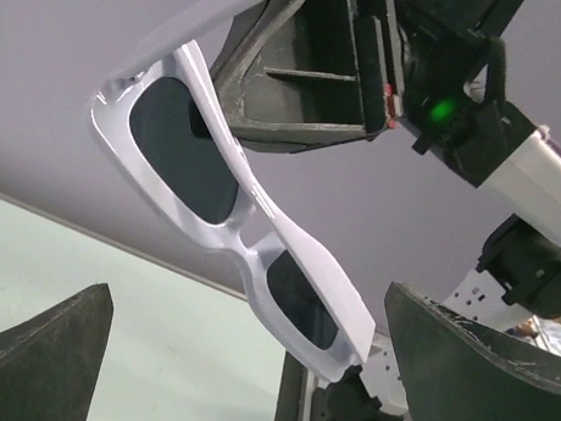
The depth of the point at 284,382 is 28.6 inches.
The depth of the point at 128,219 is 34.7 inches.
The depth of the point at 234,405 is 25.8 inches.
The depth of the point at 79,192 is 34.2 inches.
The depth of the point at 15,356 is 3.4 inches.
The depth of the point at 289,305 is 7.3 inches.
